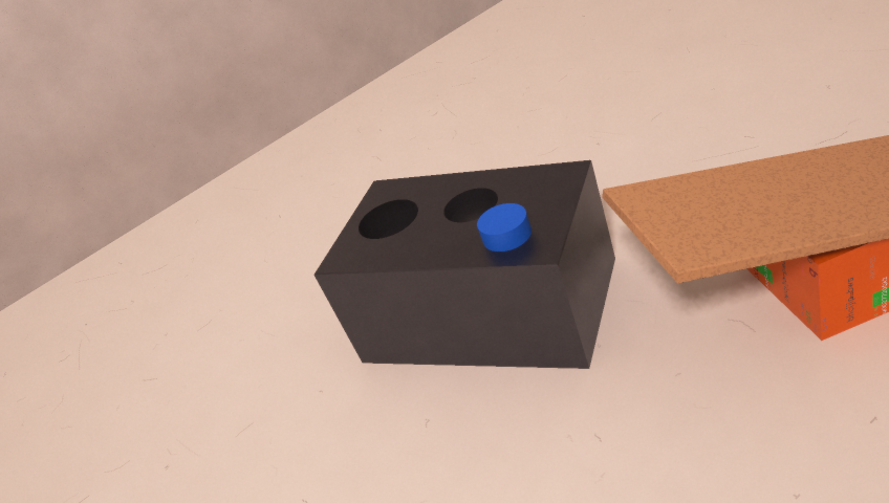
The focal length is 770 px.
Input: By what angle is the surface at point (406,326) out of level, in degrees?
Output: 90°
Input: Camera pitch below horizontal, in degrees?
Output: 35°
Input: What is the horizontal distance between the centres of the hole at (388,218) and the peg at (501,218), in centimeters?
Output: 6.5 cm
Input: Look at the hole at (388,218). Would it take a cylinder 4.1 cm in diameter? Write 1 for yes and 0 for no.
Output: 0
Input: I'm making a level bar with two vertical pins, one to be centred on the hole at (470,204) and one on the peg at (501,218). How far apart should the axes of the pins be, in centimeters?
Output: 3.3 cm
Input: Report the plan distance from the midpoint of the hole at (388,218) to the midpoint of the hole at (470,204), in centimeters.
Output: 4.0 cm
